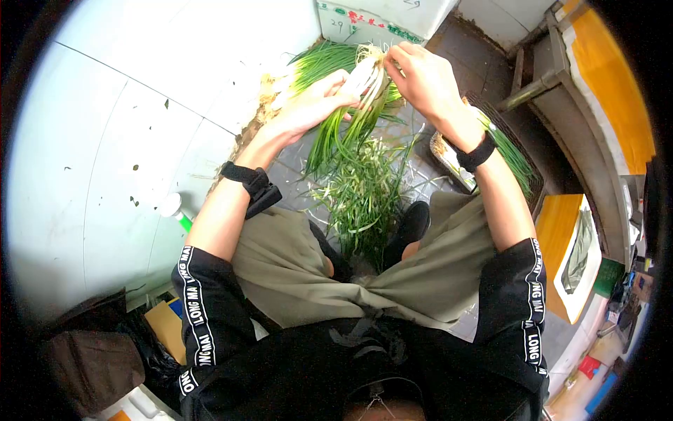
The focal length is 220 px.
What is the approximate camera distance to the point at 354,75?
0.866 ft

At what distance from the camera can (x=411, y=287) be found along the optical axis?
0.396 meters

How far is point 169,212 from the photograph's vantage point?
47.7 centimetres

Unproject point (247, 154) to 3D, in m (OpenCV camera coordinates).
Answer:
(-0.113, -0.073, 0.259)

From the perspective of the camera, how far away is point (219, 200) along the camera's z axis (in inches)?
9.84

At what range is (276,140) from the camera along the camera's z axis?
10.27 inches

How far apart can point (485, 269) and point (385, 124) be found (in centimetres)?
64.0

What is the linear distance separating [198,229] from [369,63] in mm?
339

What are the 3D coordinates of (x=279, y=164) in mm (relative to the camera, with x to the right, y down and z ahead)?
(-208, -172, 786)

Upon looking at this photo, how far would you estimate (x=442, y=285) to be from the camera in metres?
0.376

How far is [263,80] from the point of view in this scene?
0.632 meters

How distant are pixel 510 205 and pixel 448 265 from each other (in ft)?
0.613

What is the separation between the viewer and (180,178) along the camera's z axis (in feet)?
1.810

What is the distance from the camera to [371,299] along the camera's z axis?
403 millimetres

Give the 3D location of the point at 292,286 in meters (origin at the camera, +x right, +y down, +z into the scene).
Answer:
(-0.071, 0.132, 0.350)

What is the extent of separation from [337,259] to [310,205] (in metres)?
0.223
